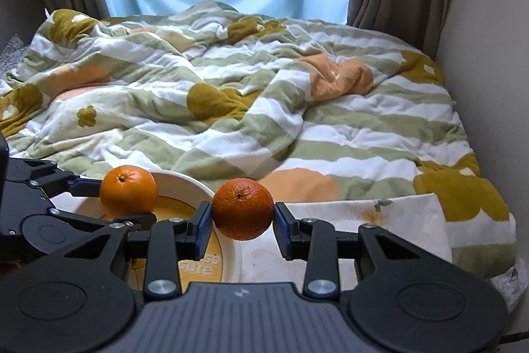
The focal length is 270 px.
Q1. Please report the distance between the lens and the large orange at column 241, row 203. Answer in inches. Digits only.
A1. 5.1

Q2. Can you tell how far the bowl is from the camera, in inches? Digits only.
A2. 11.1

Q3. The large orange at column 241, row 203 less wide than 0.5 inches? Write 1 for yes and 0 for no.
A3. 0

